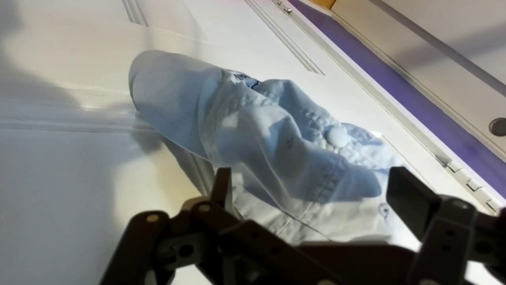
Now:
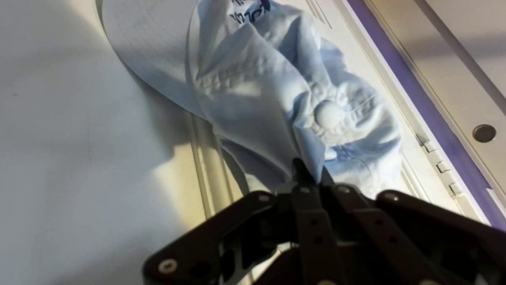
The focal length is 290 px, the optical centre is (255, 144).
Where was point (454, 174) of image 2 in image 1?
[488, 189]
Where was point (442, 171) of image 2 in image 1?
[475, 189]
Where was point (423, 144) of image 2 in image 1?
[446, 165]
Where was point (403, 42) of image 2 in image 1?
[392, 56]
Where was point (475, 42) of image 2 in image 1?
[464, 42]
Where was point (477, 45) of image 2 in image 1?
[467, 45]
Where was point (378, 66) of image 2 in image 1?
[377, 95]
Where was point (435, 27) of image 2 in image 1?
[420, 36]
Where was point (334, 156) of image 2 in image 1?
hidden
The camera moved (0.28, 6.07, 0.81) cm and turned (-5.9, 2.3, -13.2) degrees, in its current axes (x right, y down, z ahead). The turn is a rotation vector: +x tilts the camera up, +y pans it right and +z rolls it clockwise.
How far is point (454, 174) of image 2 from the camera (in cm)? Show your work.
Match in image 1: (488, 189)
Lens distortion: small
Corrected for the turn = (488, 189) rotated by (5.9, -2.3, 13.2) degrees = (453, 206)
Parallax in y = 206 - 174 = 32 px
Pixels from centre = 206 - 144 = 62 px
Depth = (focal length * move down - pixels from centre * move ahead) / parallax = (290 * 6.07 - 62 * 0.81) / 32 = (1760.3 - 50.22) / 32 = 1710.08 / 32 = 53.4 cm
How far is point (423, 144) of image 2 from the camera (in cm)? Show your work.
Match in image 1: (446, 165)
Lens distortion: small
Corrected for the turn = (446, 165) rotated by (5.9, -2.3, 13.2) degrees = (422, 175)
Parallax in y = 175 - 144 = 31 px
Pixels from centre = 175 - 144 = 31 px
Depth = (focal length * move down - pixels from centre * move ahead) / parallax = (290 * 6.07 - 31 * 0.81) / 31 = (1760.3 - 25.11) / 31 = 1735.19 / 31 = 56.0 cm
